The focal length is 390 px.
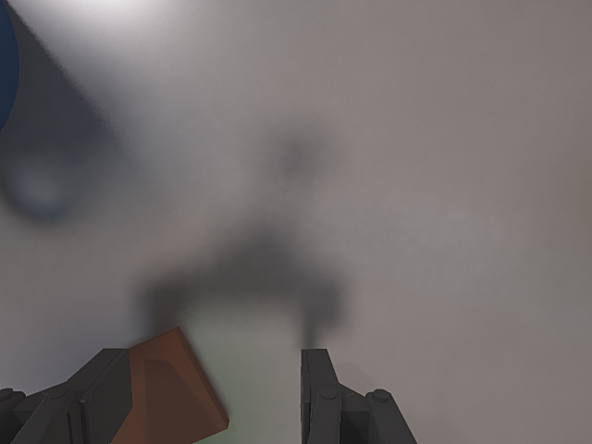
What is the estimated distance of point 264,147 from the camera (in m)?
0.15

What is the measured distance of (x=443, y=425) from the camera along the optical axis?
0.17 m

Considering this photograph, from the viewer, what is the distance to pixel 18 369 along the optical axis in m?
0.17

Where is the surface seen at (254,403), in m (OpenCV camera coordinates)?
(-0.018, 0.079, 0.169)

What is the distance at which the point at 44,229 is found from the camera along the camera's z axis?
0.16 m

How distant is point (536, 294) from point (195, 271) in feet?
0.46

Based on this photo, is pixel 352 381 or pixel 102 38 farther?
pixel 352 381

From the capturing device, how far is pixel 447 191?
155mm

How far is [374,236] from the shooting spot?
15.8 cm

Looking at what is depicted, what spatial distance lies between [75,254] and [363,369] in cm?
12.9

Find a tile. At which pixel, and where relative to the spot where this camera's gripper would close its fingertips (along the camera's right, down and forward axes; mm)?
(169,395), offset (-23, 14, 18)

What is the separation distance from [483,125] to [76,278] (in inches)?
6.83

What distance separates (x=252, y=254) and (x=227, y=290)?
0.02 m

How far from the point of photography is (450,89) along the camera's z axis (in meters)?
0.15

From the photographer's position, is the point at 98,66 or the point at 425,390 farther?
the point at 425,390

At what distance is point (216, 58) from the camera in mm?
147

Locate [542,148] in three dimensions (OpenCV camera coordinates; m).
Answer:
(0.096, -0.029, 0.152)
